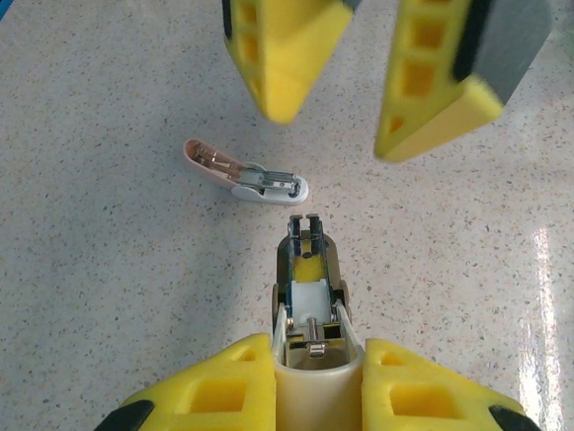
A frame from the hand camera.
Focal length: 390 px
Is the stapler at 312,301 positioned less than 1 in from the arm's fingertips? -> nope
